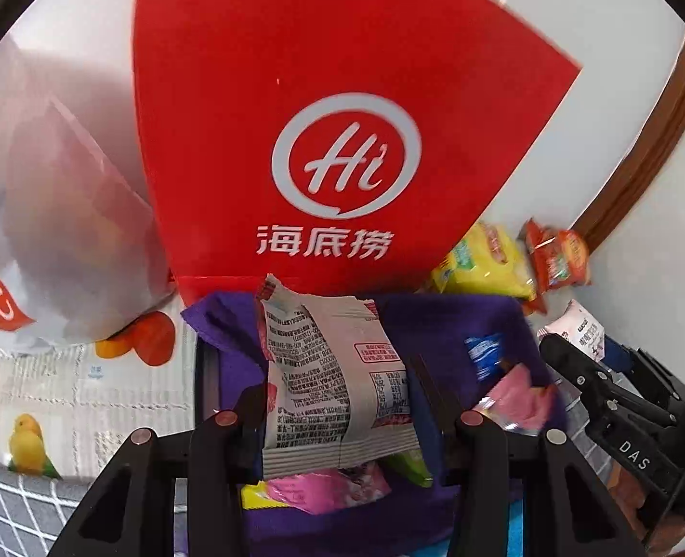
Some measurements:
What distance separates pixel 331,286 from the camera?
Roughly 24.7 cm from the viewpoint.
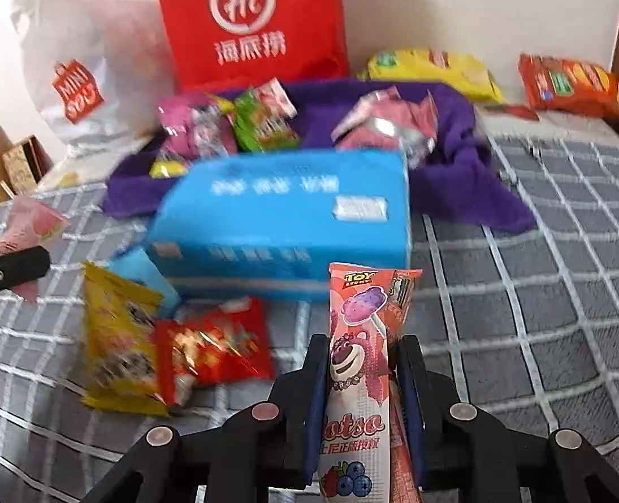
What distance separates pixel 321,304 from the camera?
Roughly 20.9 cm from the viewpoint.
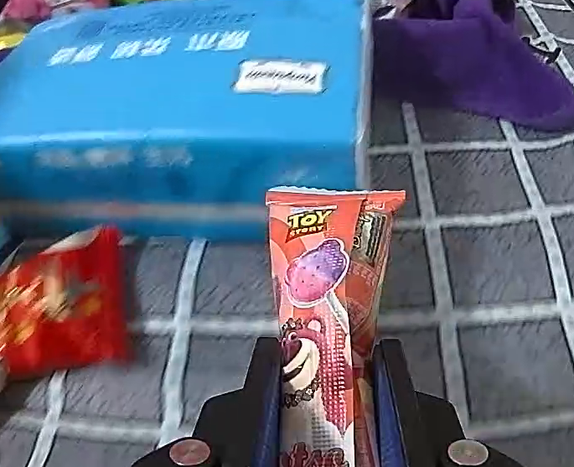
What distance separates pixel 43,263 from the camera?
Roughly 16.3 cm from the viewpoint.
